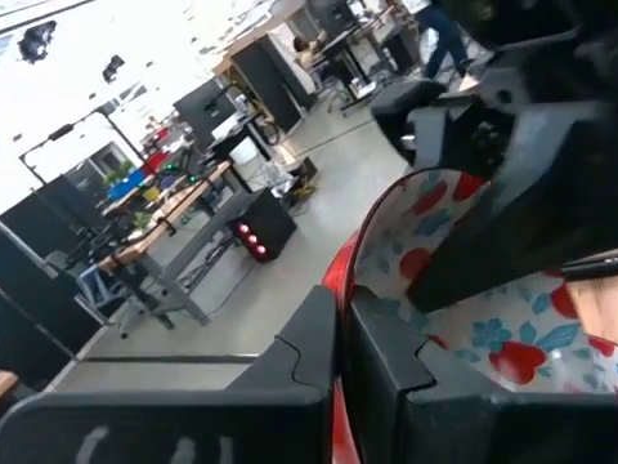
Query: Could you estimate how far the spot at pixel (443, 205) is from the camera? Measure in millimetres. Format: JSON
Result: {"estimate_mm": 139}
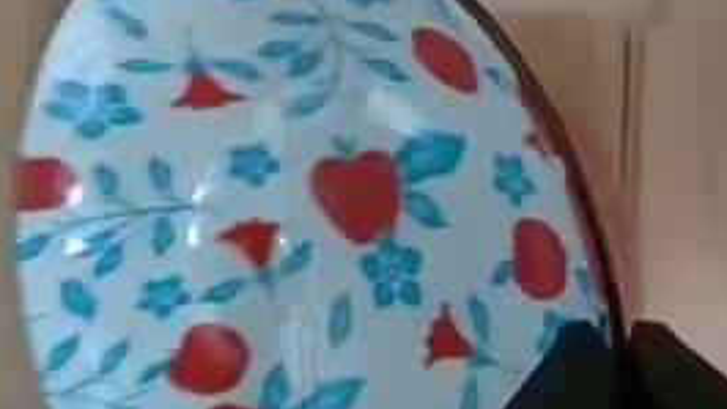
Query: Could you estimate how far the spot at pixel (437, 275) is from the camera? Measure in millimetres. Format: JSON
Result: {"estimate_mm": 148}
